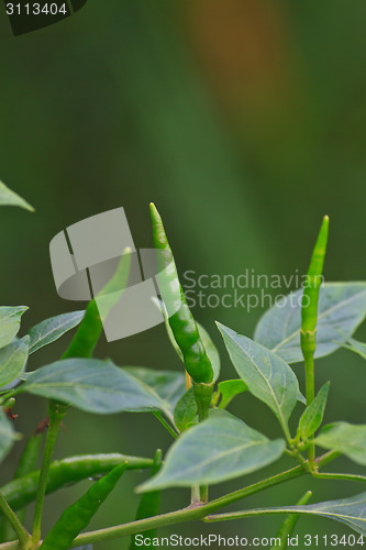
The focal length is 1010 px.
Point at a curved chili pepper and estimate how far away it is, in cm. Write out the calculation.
Location: (180, 307)
Edge pixels: (150, 206), (202, 382)
Size in pixels = √((202 - 150)² + (382 - 206)²) = 184 px
Physical size ≈ 4.8 cm
Distance = focal length × physical size / size in pixels = 1010 × 4.8 / 184 = 26.3 cm
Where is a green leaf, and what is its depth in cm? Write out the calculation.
Location: (92, 387)
Edge pixels: (29, 376), (167, 405)
Size in pixels = √((167 - 29)² + (405 - 376)²) = 141 px
Physical size ≈ 3.1 cm
Distance = focal length × physical size / size in pixels = 1010 × 3.1 / 141 = 22.2 cm
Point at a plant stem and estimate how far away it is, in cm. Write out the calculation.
Location: (46, 463)
Edge pixels: (33, 540), (57, 404)
Size in pixels = √((57 - 33)² + (540 - 404)²) = 138 px
Physical size ≈ 3.7 cm
Distance = focal length × physical size / size in pixels = 1010 × 3.7 / 138 = 27.1 cm
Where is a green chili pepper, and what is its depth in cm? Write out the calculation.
Location: (311, 319)
Edge pixels: (311, 466), (324, 216)
Size in pixels = √((324 - 311)² + (466 - 216)²) = 250 px
Physical size ≈ 6.6 cm
Distance = focal length × physical size / size in pixels = 1010 × 6.6 / 250 = 26.7 cm
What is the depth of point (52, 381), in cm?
22.8
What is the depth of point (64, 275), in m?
0.306
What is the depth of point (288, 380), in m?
0.260
